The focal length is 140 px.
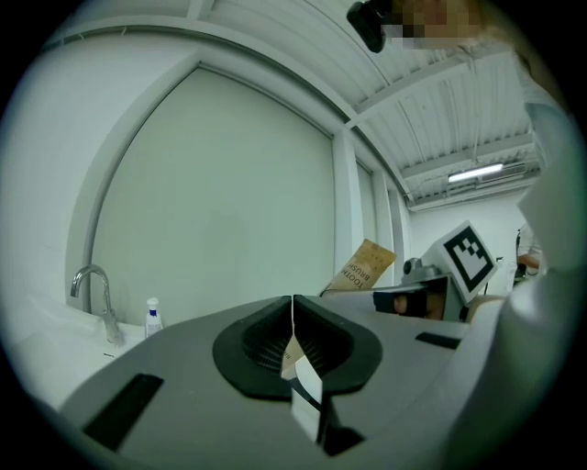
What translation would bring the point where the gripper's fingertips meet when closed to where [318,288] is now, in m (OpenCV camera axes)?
(0.173, 0.349, 0.833)

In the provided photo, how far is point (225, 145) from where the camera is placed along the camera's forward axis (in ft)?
2.21

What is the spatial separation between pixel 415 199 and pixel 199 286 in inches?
173.93

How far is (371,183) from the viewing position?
1858 millimetres

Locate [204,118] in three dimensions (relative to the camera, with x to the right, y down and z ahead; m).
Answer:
(-0.534, -0.681, 0.599)

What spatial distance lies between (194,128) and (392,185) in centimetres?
288.1

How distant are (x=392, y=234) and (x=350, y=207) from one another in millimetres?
976

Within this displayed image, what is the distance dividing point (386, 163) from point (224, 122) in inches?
93.66

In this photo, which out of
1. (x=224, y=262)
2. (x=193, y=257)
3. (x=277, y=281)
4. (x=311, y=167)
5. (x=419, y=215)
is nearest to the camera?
(x=193, y=257)

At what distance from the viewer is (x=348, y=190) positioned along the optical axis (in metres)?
1.12

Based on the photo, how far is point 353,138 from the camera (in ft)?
4.51

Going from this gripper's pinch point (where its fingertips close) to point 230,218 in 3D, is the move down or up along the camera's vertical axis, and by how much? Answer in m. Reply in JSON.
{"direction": "up", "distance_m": 0.123}

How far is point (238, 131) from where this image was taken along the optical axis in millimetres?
730

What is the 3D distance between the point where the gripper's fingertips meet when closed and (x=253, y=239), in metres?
0.64

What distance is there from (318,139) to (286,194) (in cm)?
83.5

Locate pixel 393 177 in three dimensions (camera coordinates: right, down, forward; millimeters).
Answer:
(1923, -1057, 2207)

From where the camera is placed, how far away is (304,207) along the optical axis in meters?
0.97

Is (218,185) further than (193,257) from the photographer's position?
Yes

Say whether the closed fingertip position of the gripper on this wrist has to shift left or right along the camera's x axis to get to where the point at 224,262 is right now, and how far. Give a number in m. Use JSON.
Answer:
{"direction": "left", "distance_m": 0.335}

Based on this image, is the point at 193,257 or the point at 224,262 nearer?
the point at 193,257

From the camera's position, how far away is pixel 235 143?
0.71m

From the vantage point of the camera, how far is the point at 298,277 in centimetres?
85.1

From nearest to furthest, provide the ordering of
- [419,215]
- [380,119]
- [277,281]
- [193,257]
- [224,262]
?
1. [193,257]
2. [224,262]
3. [277,281]
4. [380,119]
5. [419,215]

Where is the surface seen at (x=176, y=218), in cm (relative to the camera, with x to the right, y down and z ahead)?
(-51.5, -6.5, 50.2)

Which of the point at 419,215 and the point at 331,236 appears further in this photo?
the point at 419,215

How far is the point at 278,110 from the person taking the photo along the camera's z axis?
97.1 cm

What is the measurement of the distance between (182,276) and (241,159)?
2.263 feet
